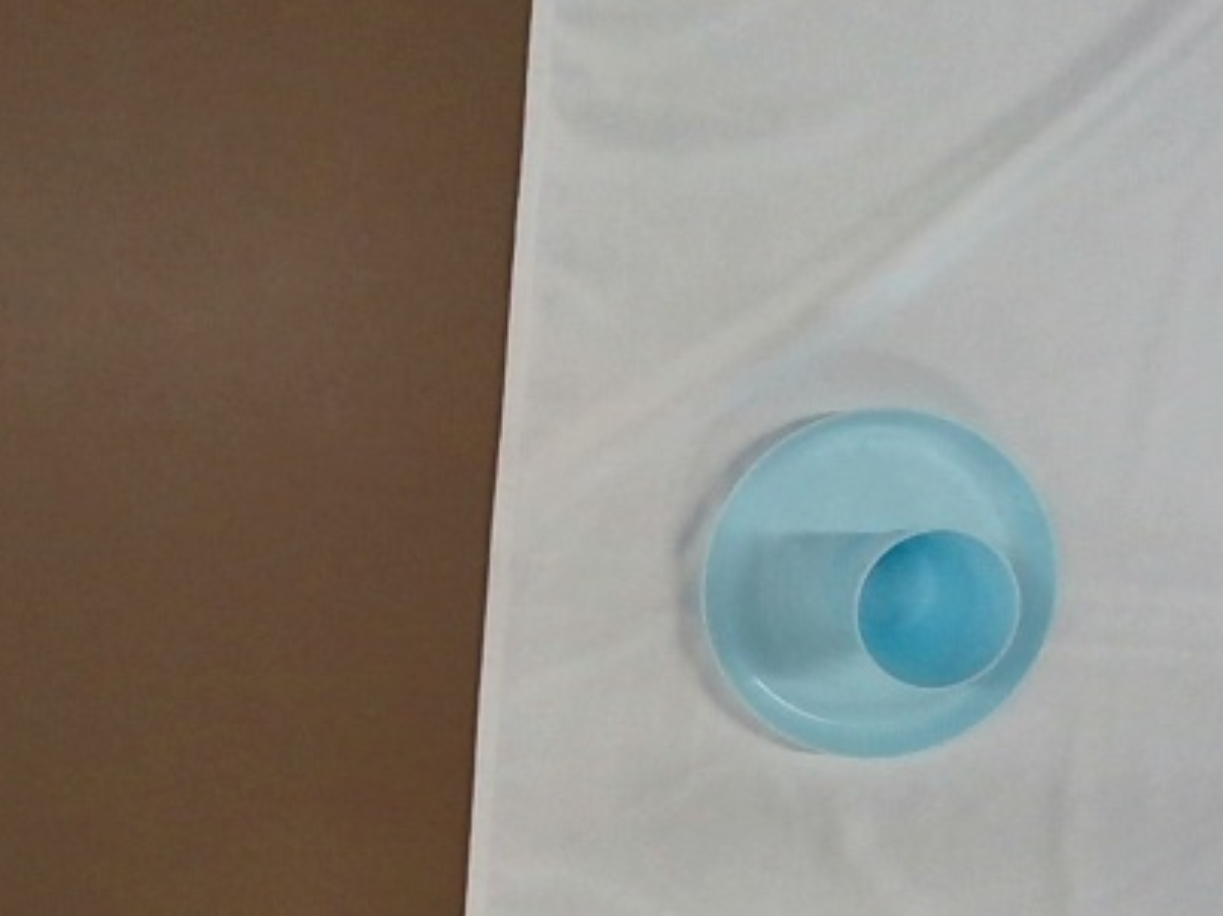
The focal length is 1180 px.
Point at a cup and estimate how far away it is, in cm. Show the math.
Location: (929, 610)
Edge pixels: (756, 610), (1020, 610)
Size in the image = 1020 − 756 = 264 px
Actual size ≈ 13.0 cm
Depth = focal length × actual size / size in the image = 1180 × 13.0 / 264 = 58.1 cm
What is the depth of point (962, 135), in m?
0.595
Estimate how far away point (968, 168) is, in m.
0.597
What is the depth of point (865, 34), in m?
0.589
